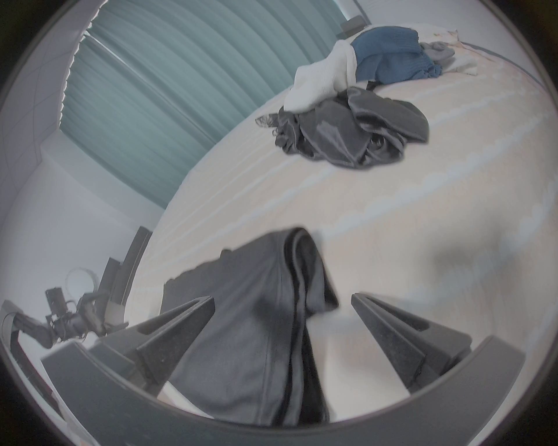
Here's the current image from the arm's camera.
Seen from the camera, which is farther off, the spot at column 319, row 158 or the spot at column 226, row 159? the spot at column 226, row 159
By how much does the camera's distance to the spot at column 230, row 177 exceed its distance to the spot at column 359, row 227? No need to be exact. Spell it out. twenty-six centimetres
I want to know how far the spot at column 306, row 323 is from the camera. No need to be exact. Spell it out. ten centimetres
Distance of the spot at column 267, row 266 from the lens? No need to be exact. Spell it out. thirteen centimetres
